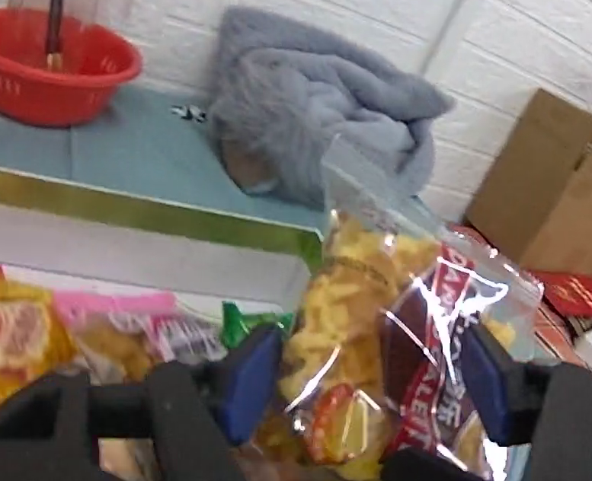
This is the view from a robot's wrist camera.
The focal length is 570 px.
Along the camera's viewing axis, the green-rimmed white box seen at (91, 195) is 31.3 centimetres out.
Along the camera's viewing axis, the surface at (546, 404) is 8.1 centimetres out.
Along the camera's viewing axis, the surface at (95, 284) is 34.8 centimetres out.
